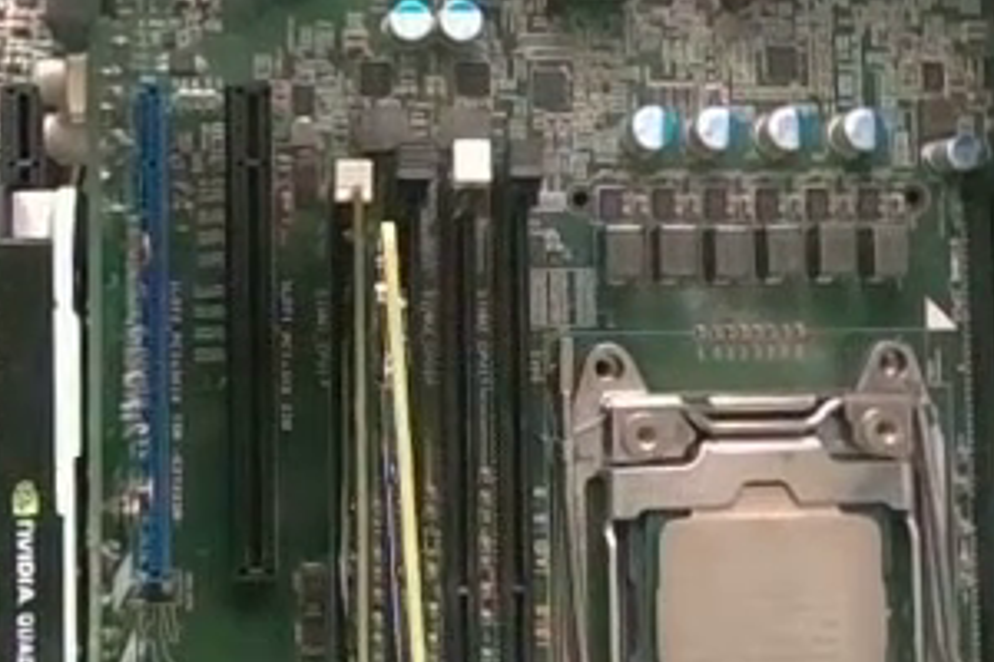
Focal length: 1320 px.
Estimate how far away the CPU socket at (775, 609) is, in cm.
25.6
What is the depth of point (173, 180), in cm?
24.8
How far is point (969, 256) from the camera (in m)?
0.257
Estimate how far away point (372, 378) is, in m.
0.244
